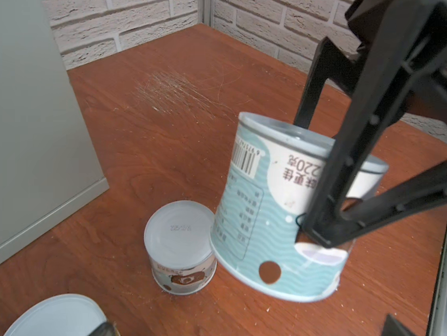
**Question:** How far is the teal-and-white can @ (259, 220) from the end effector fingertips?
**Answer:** 40 millimeters

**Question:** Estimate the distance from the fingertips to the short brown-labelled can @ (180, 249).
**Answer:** 183 millimeters

